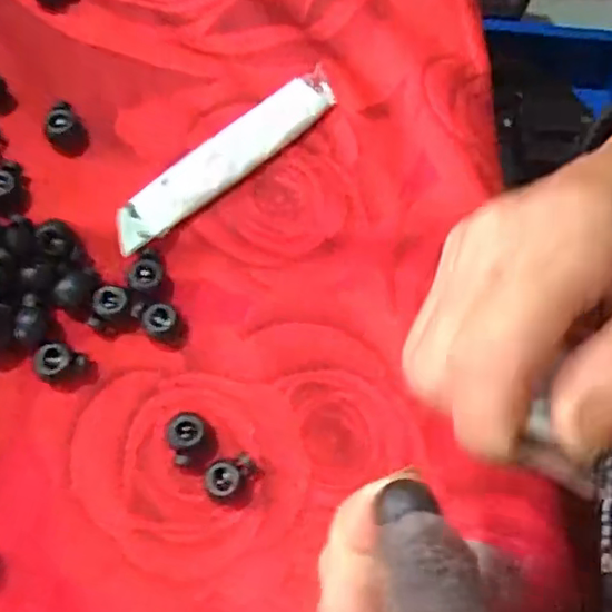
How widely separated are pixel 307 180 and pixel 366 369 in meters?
0.081

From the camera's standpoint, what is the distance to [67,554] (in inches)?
9.15

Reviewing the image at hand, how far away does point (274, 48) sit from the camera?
0.976 feet

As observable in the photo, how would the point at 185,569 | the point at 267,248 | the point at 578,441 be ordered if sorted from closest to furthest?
the point at 578,441, the point at 185,569, the point at 267,248

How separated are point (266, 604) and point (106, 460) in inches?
2.99

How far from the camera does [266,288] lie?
0.271m

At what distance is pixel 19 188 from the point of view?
0.264 m

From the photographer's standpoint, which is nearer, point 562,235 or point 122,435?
point 562,235

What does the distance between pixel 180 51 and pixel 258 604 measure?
0.228 meters

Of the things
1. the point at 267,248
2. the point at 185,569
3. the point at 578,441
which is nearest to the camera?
the point at 578,441

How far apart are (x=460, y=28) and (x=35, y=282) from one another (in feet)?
0.706

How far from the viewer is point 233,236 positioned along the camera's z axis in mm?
272

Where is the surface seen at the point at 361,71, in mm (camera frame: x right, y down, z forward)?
(24, -103, 300)

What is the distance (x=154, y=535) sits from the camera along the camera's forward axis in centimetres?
23.8

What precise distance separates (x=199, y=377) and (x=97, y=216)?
0.254 ft

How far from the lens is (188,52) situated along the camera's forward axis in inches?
11.76

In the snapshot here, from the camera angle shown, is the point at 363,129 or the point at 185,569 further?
the point at 363,129

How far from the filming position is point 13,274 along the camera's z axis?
250mm

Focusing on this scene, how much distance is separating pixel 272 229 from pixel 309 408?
0.241 feet

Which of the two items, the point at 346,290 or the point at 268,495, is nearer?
the point at 268,495

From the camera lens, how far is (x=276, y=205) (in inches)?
10.88

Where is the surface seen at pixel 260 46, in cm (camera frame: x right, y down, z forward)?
(-2.0, -11.5, 29.9)

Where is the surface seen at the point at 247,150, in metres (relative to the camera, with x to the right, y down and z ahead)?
(-0.024, -0.063, 0.277)
